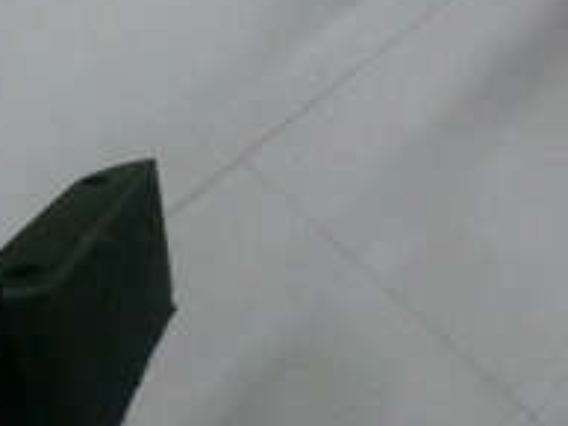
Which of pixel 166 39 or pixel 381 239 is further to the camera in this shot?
pixel 166 39

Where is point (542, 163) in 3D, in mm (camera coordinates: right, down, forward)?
(66, -13, 159)

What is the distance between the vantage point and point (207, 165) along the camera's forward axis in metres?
0.164

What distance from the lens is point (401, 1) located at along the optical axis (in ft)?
0.622

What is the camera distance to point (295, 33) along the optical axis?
0.185m

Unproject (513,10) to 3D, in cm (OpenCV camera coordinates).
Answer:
(6.7, -5.9, 18.6)

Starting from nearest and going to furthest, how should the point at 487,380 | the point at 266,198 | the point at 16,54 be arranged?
the point at 487,380 < the point at 266,198 < the point at 16,54

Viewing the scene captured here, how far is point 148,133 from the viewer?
170mm

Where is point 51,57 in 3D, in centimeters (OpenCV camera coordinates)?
(-6.3, -4.2, 18.5)

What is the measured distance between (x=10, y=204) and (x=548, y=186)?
13.2 centimetres

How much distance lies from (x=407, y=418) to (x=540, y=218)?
60 mm

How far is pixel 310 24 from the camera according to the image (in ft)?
0.611

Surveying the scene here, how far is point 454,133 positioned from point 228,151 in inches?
2.30

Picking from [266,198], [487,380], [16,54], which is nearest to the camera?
[487,380]

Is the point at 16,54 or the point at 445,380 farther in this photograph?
the point at 16,54

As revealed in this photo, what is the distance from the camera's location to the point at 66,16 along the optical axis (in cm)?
19.3

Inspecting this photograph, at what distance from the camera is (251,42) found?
0.603 feet

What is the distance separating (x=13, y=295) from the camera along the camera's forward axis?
70 millimetres

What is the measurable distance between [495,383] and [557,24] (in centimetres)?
10.9

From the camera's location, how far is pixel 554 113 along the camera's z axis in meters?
0.166

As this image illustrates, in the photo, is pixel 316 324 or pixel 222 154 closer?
pixel 316 324

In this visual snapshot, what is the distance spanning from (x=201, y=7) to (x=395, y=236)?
9.1cm
